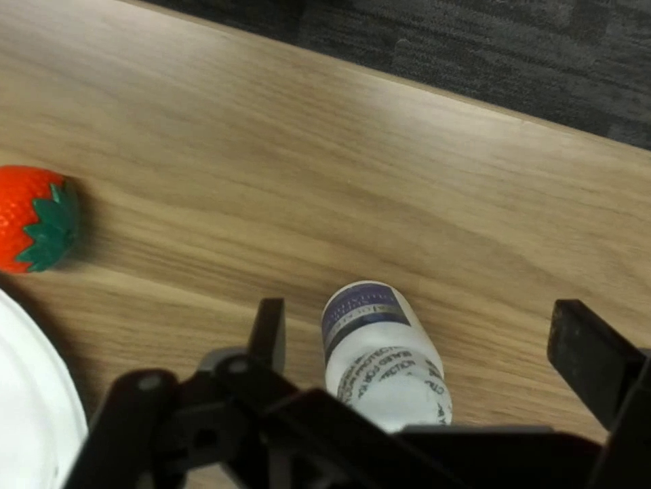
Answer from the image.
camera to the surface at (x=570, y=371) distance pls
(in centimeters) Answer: About 14.7 centimeters.
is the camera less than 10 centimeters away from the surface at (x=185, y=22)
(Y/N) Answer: N.
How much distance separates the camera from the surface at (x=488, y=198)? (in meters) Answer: The depth is 0.242 meters.
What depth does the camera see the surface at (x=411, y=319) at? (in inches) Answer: I'd say 8.3 inches.
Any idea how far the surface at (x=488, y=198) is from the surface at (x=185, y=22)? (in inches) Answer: 6.3 inches or so.
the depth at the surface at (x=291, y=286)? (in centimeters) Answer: The depth is 24.9 centimeters.
